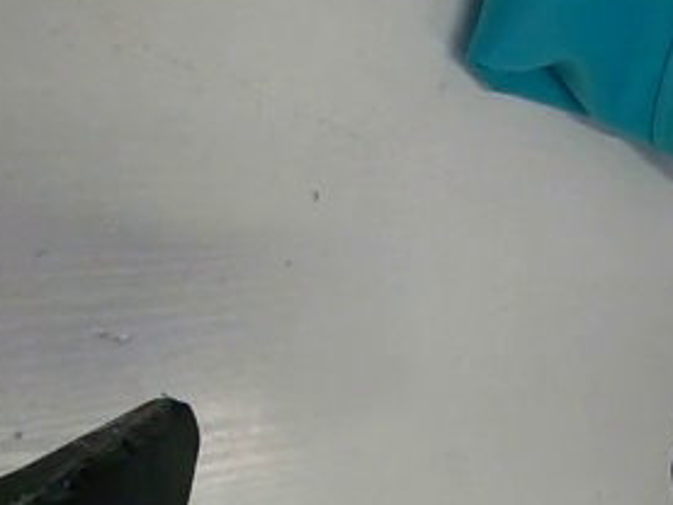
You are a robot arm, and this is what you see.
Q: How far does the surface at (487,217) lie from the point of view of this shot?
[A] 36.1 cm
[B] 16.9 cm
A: A
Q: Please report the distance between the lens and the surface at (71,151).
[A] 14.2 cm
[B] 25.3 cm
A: B
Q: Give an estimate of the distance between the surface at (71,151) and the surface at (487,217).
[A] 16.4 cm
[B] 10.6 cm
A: A
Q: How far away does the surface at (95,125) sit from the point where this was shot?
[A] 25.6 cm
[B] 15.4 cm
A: A
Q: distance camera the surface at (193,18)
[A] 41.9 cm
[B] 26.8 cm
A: B
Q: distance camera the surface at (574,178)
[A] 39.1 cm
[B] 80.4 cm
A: A
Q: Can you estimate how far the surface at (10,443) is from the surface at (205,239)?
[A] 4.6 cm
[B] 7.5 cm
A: B
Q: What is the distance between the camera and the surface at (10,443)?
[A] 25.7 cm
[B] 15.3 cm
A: A
